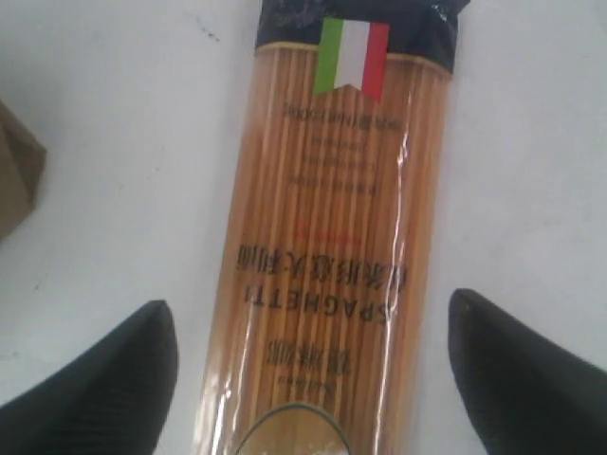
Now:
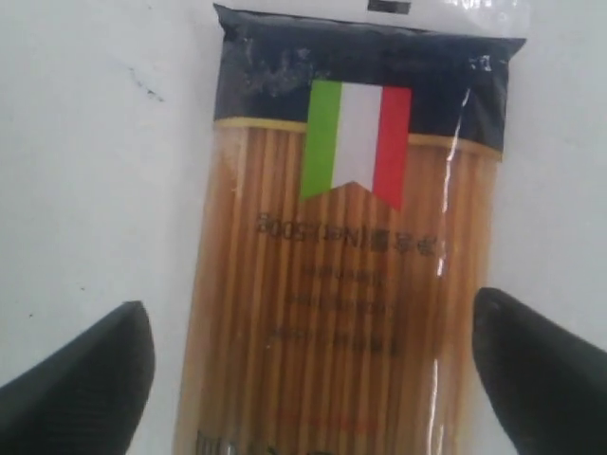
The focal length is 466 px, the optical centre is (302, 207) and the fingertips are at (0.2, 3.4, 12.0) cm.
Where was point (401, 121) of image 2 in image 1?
[382, 44]
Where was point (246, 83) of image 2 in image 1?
[279, 19]
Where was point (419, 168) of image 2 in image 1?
[394, 76]
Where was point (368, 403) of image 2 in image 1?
[354, 225]
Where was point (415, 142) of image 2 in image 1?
[391, 59]
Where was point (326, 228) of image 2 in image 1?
[329, 114]
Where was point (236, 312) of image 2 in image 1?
[268, 167]
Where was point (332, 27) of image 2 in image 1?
out of view
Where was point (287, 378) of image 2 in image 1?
[301, 208]
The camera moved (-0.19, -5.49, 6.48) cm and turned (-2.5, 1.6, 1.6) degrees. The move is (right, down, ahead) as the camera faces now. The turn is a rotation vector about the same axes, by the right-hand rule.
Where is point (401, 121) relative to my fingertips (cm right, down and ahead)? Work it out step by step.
Same point in image 1: (382, 44)
Lens distortion: small
With the camera's turn undone = (382, 44) rotated by (2.5, -1.6, -1.6) degrees = (365, 20)
Disparity in y = 20 − 121 = -101 px
Pixels from centre = 20 − 207 = -187 px
Depth = (focal length × move down − pixels from centre × move ahead) ÷ disparity = (466 × (-5.49) − (-187) × 6.48) ÷ (-101) = (-2558.34 − (-1211.76)) ÷ (-101) = -1346.58 ÷ (-101) = 13.3 cm
Right of the camera = (x − centre x) × depth ÷ focal length = (401 − 302) × 13.3 ÷ 466 = 2.8 cm
Down from the camera = (y − centre y) × depth ÷ focal length = (121 − 207) × 13.3 ÷ 466 = -2.5 cm
Offset = (right, down, depth) − fingertips = (2.8, -2.5, 13.3) − (0.2, 3.4, 12.0) = (2.6, -5.9, 1.3) cm
Between the fingers? no
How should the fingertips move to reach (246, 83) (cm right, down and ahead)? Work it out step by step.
Same point in image 1: (279, 19)
Lens distortion: small
With the camera's turn undone = (279, 19) rotated by (2.5, -1.6, -1.6) degrees = (260, -5)
Disparity in y = -5 − 83 = -88 px
Pixels from centre = -5 − 207 = -212 px
Depth = (focal length × move down − pixels from centre × move ahead) ÷ disparity = (466 × (-5.49) − (-212) × 6.48) ÷ (-88) = (-2558.34 − (-1373.76)) ÷ (-88) = -1184.58 ÷ (-88) = 13.5 cm
Right of the camera = (x − centre x) × depth ÷ focal length = (246 − 302) × 13.5 ÷ 466 = -1.6 cm
Down from the camera = (y − centre y) × depth ÷ focal length = (83 − 207) × 13.5 ÷ 466 = -3.6 cm
Offset = (right, down, depth) − fingertips = (-1.6, -3.6, 13.5) − (0.2, 3.4, 12.0) = (-1.8, -7.0, 1.5) cm
Between the fingers? no
